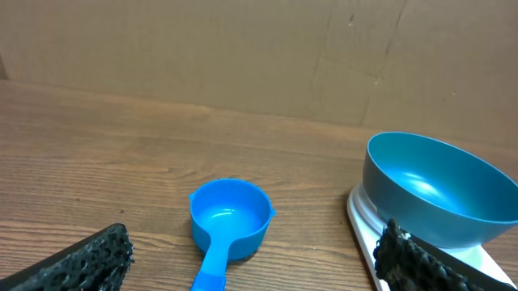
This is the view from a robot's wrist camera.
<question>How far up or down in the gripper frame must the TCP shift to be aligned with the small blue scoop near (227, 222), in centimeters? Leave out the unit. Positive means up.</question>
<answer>-14.4</answer>
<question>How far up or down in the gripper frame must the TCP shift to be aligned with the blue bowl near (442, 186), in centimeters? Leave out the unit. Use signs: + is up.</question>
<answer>-13.7</answer>
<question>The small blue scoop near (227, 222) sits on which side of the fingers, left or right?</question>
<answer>left</answer>
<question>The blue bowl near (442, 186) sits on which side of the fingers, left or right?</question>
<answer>right</answer>
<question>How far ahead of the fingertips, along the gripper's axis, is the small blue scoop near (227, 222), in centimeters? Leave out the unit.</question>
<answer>16.6</answer>
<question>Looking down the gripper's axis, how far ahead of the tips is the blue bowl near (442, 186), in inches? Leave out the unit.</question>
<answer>9.1</answer>
